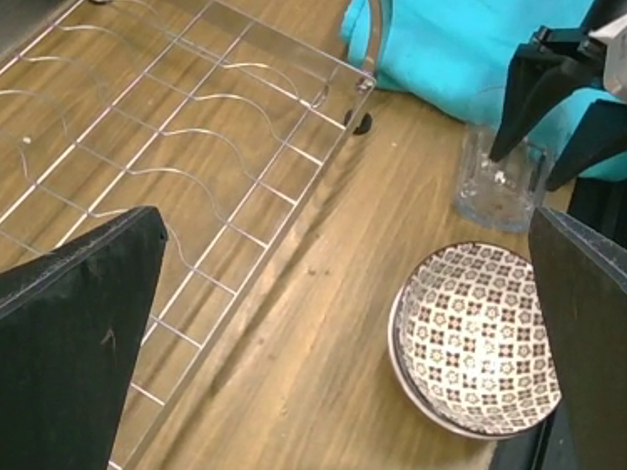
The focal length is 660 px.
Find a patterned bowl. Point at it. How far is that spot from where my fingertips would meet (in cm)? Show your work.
Where the fingertips would meet: at (344, 223), depth ≈ 14.9 cm
Patterned bowl: at (470, 348), depth ≈ 44.2 cm
Ahead = object depth - fingertip depth = 44.2 - 14.9 = 29.3 cm
Right of the fingertips ≈ 7.3 cm
Down from the fingertips ≈ 12.2 cm
Straight-line distance = √(ahead² + right² + down²) = √(29.3² + 7.3² + 12.2²) = 32.6 cm
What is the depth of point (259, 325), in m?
0.454
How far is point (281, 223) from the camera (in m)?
0.500
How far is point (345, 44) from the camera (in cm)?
61.0
